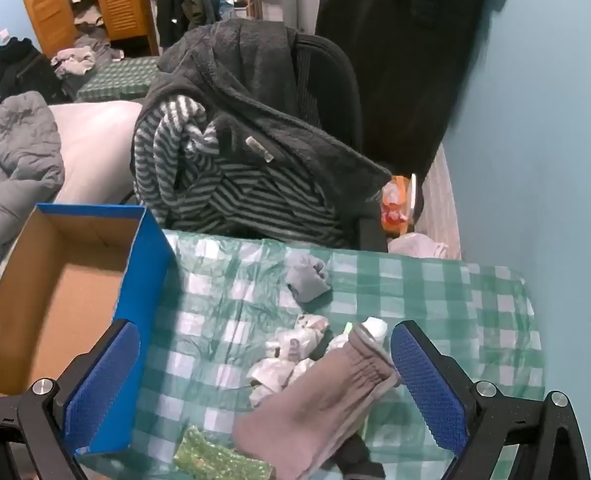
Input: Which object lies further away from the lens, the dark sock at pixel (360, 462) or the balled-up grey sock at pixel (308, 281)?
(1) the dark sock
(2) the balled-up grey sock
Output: (2)
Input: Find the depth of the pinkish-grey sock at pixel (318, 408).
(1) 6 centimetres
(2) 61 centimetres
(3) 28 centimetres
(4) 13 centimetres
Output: (3)
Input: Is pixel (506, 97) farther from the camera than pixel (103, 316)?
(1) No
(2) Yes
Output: (2)
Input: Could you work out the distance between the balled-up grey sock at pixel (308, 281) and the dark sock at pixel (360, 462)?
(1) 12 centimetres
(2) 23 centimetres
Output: (2)
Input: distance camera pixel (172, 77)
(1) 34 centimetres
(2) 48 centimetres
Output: (2)
